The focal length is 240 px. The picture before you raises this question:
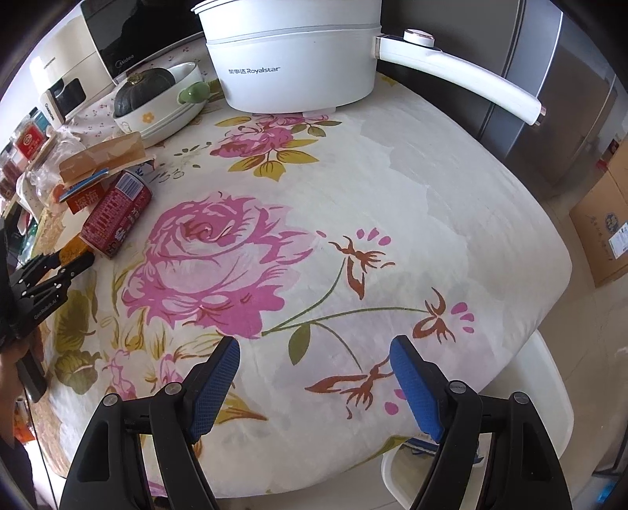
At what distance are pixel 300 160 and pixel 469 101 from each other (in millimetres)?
367

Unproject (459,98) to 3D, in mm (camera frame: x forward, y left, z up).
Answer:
(301, -271, 335)

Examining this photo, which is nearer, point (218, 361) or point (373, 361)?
point (218, 361)

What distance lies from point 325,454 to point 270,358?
0.071 meters

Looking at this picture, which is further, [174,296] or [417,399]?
[174,296]

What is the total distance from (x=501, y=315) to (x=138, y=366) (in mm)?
285

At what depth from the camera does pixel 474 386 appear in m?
0.125

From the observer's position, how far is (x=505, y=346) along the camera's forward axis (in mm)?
132

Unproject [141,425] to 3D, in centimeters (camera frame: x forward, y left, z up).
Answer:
(5.5, 6.0, -5.2)

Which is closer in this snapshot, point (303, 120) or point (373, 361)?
point (373, 361)

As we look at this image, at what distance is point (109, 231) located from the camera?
0.540 ft

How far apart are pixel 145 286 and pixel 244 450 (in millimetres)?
154

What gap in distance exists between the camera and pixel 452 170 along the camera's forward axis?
0.652 ft

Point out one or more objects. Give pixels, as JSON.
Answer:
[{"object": "white bin", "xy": [550, 392]}]

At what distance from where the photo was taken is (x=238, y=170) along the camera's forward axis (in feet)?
0.696

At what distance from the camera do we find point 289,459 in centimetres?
11.8

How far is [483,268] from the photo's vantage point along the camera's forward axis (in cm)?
15.7

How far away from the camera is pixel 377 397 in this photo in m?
0.130
